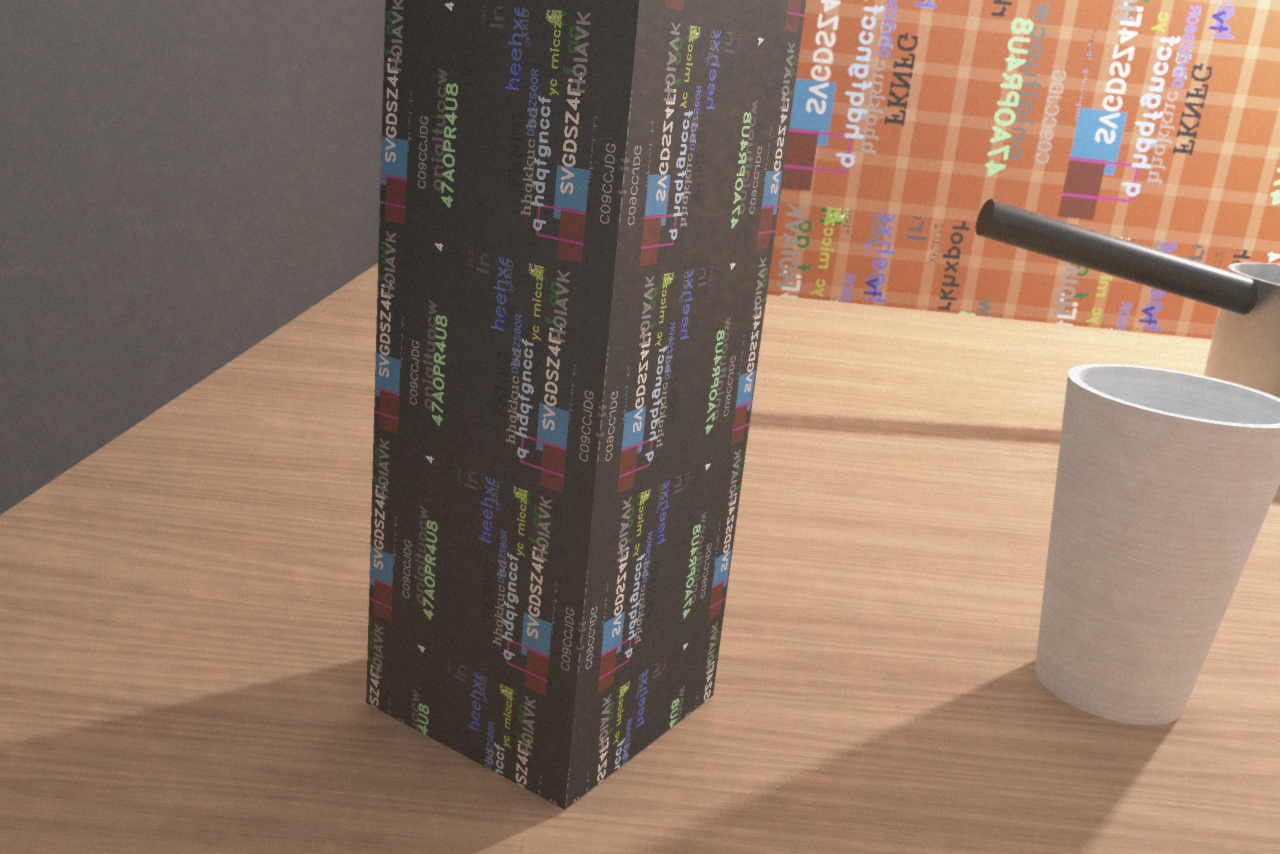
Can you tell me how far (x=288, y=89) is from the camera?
67.3cm

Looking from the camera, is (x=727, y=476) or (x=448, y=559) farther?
(x=727, y=476)

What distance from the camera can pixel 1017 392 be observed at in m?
0.732

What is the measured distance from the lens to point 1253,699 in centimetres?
36.7

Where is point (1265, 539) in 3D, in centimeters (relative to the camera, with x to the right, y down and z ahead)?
(28.6, 5.2, 51.3)

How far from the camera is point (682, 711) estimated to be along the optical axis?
31.9 centimetres

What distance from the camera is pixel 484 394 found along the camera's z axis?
0.865 feet

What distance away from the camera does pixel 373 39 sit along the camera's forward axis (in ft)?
2.811

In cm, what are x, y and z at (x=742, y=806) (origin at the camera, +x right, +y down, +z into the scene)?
(2.6, 9.7, 28.6)

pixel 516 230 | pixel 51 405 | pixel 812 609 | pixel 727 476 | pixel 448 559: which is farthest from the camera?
pixel 51 405

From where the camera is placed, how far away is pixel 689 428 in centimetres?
28.0

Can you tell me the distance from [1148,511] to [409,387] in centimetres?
20.9

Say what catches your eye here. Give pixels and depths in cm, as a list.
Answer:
- cup (1149, 533): 32.1 cm

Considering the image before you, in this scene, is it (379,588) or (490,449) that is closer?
(490,449)

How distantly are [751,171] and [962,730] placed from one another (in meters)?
0.176

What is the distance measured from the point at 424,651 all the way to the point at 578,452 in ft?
0.265

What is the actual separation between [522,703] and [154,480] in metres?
0.245

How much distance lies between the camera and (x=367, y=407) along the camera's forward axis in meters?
0.568
